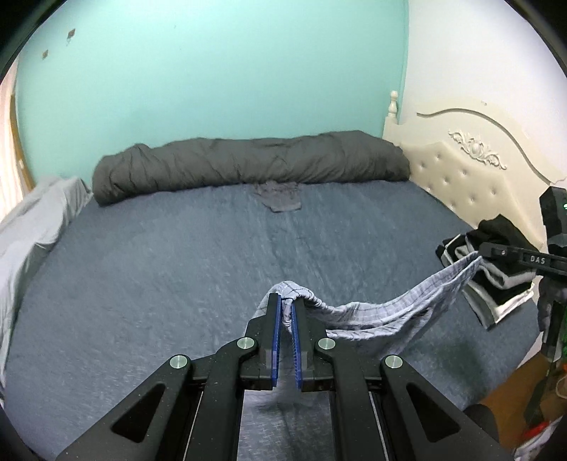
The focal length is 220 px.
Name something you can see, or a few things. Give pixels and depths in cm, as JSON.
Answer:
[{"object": "small crumpled grey garment", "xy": [280, 196], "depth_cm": 93.2}]

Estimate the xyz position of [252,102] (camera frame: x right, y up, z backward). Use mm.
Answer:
(-163, 755, -1022)

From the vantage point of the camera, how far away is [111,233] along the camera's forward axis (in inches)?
26.65

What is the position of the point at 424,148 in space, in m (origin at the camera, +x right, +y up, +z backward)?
(0.797, 0.505, -0.941)

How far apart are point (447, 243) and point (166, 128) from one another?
144.5 cm

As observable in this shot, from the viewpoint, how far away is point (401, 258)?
0.664 meters

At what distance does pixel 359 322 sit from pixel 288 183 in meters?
0.916

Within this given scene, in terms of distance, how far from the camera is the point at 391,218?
2.783 ft

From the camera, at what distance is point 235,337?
44.0cm

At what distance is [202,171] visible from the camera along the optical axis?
91.4 cm

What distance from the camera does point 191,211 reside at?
2.663 ft

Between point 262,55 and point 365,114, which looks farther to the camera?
point 365,114

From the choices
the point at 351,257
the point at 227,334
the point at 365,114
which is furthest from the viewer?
the point at 365,114

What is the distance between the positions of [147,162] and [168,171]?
0.415ft

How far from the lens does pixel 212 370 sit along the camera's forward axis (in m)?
0.063

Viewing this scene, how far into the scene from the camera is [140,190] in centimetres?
85.7

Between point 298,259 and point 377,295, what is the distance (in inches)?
10.17

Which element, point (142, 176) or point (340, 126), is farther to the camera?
point (340, 126)
